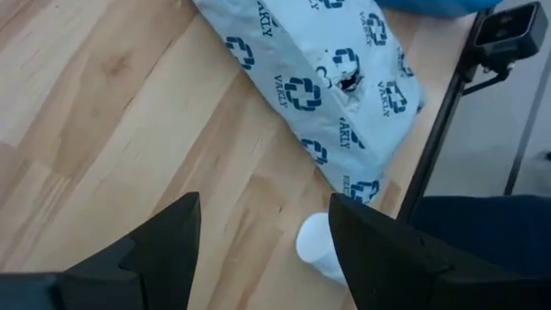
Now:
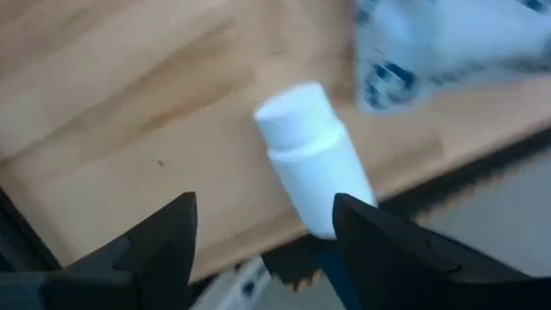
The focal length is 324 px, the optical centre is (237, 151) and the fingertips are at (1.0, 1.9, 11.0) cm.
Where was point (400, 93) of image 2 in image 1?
[371, 192]
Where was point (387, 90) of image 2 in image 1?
[365, 195]
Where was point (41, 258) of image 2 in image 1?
out of view
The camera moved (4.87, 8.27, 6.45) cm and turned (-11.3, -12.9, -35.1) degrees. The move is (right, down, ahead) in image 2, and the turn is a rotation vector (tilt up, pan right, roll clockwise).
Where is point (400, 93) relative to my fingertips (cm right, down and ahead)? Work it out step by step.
In image 1: (371, 192)
Lens distortion: small
Without the rotation = (371, 192) rotated by (11.3, 12.9, 35.1) degrees = (421, 231)
Parallax in y = 231 − 93 = 138 px
Pixels from centre = 231 − 151 = 80 px
Depth = (focal length × move down − pixels from centre × move ahead) / parallax = (324 × 8.27 − 80 × 6.45) / 138 = (2679.48 − 516) / 138 = 2163.48 / 138 = 15.7 cm
Right of the camera = (x − centre x) × depth / focal length = (400 − 237) × 15.7 / 324 = 7.9 cm
Down from the camera = (y − centre y) × depth / focal length = (93 − 151) × 15.7 / 324 = -2.8 cm
From the fingertips = (right, down, depth) − fingertips = (7.9, -2.8, 15.7) − (1.0, 1.9, 11.0) = (6.9, -4.7, 4.7) cm
Would closing now pinch that exact spot? no
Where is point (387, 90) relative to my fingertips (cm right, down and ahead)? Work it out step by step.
In image 1: (365, 195)
Lens distortion: small
Without the rotation = (365, 195) rotated by (11.3, 12.9, 35.1) degrees = (413, 229)
Parallax in y = 229 − 90 = 139 px
Pixels from centre = 229 − 151 = 78 px
Depth = (focal length × move down − pixels from centre × move ahead) / parallax = (324 × 8.27 − 78 × 6.45) / 139 = (2679.48 − 503.1) / 139 = 2176.38 / 139 = 15.7 cm
Right of the camera = (x − centre x) × depth / focal length = (387 − 237) × 15.7 / 324 = 7.3 cm
Down from the camera = (y − centre y) × depth / focal length = (90 − 151) × 15.7 / 324 = -3.0 cm
From the fingertips = (right, down, depth) − fingertips = (7.3, -3.0, 15.7) − (1.0, 1.9, 11.0) = (6.3, -4.9, 4.7) cm
Would closing now pinch that exact spot? no
